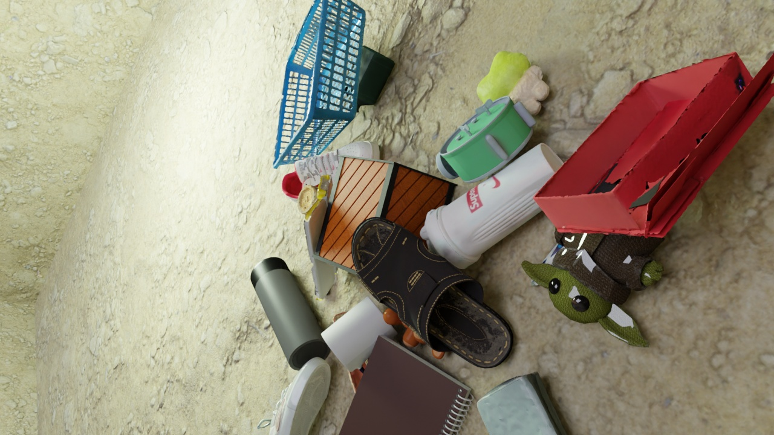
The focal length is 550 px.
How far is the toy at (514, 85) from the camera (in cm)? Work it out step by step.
Edges: (482, 78), (548, 96)
Physical size across the view ≈ 10.0 cm
Apparent size = √((548 - 482)² + (96 - 78)²) = 68 px
Depth = focal length · physical size / apparent size = 550 · 10.0 / 68 = 80.9 cm
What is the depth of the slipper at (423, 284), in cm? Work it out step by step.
Edges: (357, 228), (507, 358)
Physical size across the view ≈ 26.6 cm
Apparent size = √((507 - 357)² + (358 - 228)²) = 198 px
Depth = focal length · physical size / apparent size = 550 · 26.6 / 198 = 73.9 cm
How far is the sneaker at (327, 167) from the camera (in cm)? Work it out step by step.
Edges: (281, 188), (375, 142)
Physical size across the view ≈ 20.2 cm
Apparent size = √((375 - 281)² + (188 - 142)²) = 105 px
Depth = focal length · physical size / apparent size = 550 · 20.2 / 105 = 105.8 cm
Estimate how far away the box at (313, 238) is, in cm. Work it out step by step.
Edges: (316, 186), (322, 299)
Physical size across the view ≈ 19.7 cm
Apparent size = √((322 - 316)² + (299 - 186)²) = 113 px
Depth = focal length · physical size / apparent size = 550 · 19.7 / 113 = 95.9 cm
